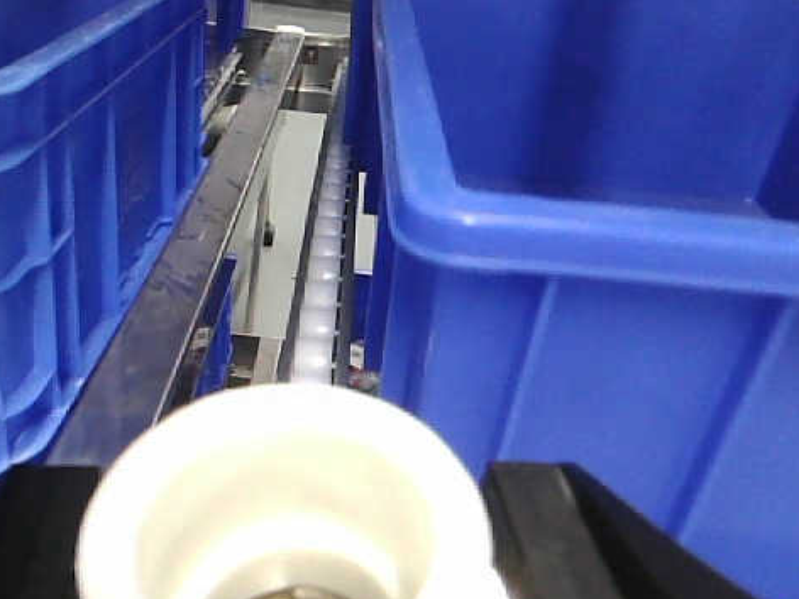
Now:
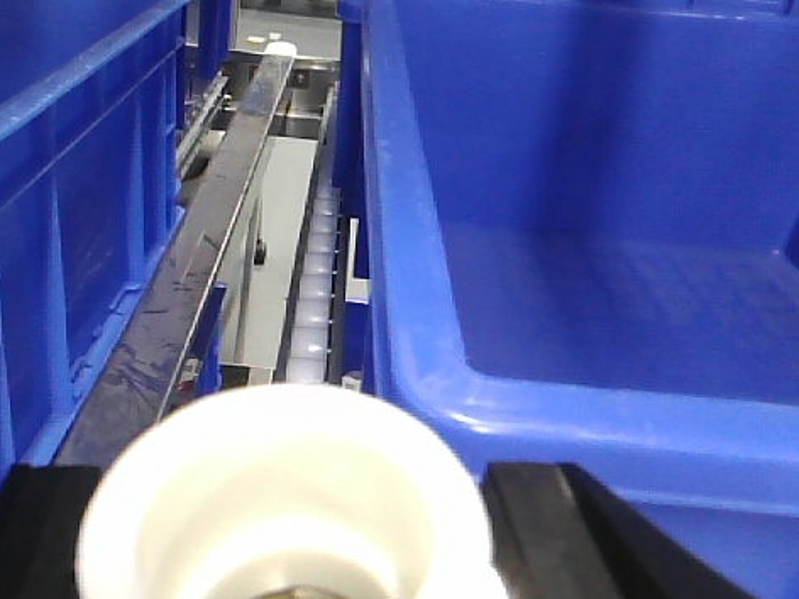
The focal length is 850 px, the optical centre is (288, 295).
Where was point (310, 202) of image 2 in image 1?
[321, 166]
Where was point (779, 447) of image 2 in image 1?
[690, 234]
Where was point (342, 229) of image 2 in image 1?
[352, 183]
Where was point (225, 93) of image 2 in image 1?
[240, 69]
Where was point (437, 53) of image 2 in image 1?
[440, 14]
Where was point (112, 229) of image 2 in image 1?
[149, 163]
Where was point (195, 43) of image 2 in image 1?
[213, 21]
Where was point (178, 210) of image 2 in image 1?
[203, 161]
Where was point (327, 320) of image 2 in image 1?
[339, 257]
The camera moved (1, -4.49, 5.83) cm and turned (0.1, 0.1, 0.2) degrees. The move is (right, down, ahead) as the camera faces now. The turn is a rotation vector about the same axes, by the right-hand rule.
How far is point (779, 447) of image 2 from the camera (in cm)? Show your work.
In image 1: (690, 234)
Lens distortion: small
Corrected for the turn = (690, 234) rotated by (-0.1, -0.1, -0.2) degrees = (688, 234)
Disparity in y = 234 − 447 = -213 px
Pixels from centre = 234 − 295 = -61 px
Depth = (focal length × move down − pixels from centre × move ahead) / disparity = (850 × (-4.49) − (-61) × 5.83) / (-213) = (-3816.5 − (-355.63)) / (-213) = -3460.87 / (-213) = 16.2 cm
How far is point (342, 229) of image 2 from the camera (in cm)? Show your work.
In image 1: (352, 183)
Lens distortion: small
Corrected for the turn = (352, 183) rotated by (-0.1, -0.1, -0.2) degrees = (350, 184)
Disparity in y = 184 − 229 = -45 px
Pixels from centre = 184 − 295 = -111 px
Depth = (focal length × move down − pixels from centre × move ahead) / disparity = (850 × (-4.49) − (-111) × 5.83) / (-45) = (-3816.5 − (-647.13)) / (-45) = -3169.37 / (-45) = 70.4 cm
